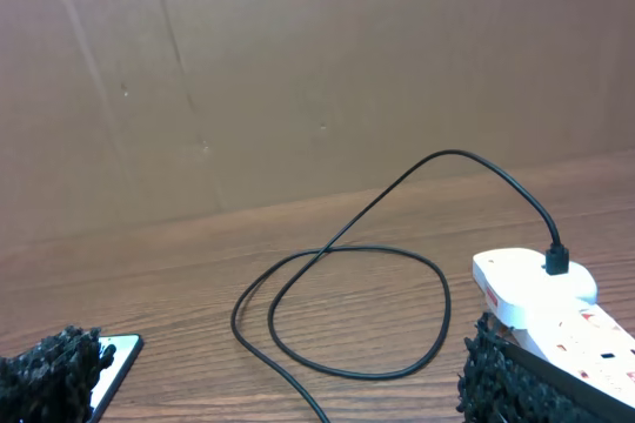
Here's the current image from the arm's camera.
The strip @ (549, 299), left of the hand or right of it? Answer: Right
How much more must the gripper move forward for its fingers to be level with the strip @ (549, 299)? Answer: 0.151 m
